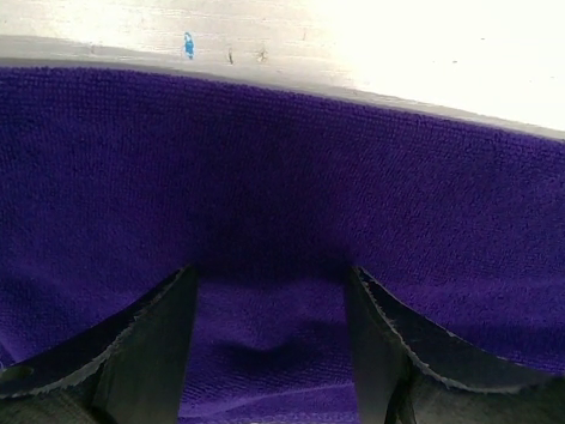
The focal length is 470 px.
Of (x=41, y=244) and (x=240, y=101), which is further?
(x=41, y=244)

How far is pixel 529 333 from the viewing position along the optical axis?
0.589ft

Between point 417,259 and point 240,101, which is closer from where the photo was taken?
point 240,101

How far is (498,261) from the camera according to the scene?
0.159 metres

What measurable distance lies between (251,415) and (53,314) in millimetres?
88

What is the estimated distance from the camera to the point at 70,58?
0.119 metres

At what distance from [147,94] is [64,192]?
0.041 m

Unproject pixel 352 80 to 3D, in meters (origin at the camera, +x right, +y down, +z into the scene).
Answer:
(0.019, -0.035, 0.124)

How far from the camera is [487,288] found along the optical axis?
166mm

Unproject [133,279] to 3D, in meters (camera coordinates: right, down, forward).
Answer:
(-0.049, 0.022, 0.155)

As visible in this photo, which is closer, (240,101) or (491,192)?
(240,101)

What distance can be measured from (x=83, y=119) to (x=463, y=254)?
12.5cm

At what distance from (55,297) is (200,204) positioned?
6.1cm

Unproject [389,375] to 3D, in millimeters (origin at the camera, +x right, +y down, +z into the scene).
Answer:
(19, 29, 84)

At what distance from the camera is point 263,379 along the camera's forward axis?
0.178 m

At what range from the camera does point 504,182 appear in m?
0.142

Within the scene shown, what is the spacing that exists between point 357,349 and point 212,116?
0.236ft

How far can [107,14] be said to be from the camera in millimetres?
113

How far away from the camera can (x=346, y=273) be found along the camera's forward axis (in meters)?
0.151

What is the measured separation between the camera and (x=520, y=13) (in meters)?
0.116

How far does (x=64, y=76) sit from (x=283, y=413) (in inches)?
5.99
